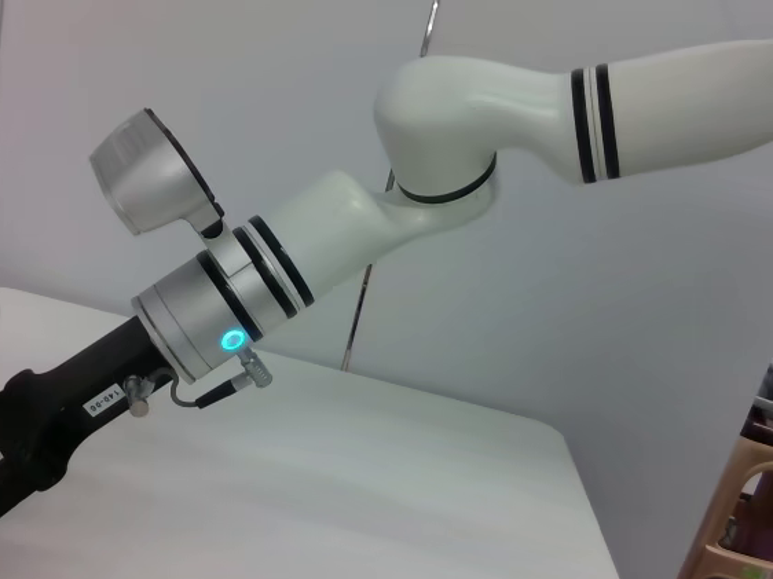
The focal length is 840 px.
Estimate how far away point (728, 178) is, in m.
0.750
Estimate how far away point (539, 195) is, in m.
0.770
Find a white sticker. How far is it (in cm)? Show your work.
Position in the image: (110, 395)
Edge pixels: (88, 411), (121, 389)
Size in pixels = sqrt((121 - 88)^2 + (411 - 389)^2) = 40 px
Real size ≈ 2.0 cm
Distance = focal length * real size / size in pixels = 840 * 2.0 / 40 = 42.0 cm
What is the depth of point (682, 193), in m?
0.757
